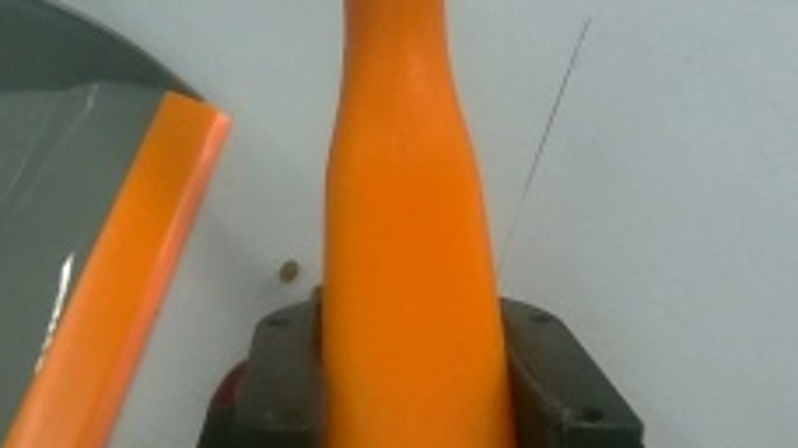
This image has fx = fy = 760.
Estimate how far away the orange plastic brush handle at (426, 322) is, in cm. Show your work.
True size ~ 2.2 cm
Endpoints: (323, 322), (502, 322)
Size in pixels = 502 - 323 = 179 px
Distance = focal length * true size / size in pixels = 760 * 2.2 / 179 = 9.3 cm
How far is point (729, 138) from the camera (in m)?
0.202
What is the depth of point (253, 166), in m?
0.187
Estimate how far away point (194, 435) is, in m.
0.155
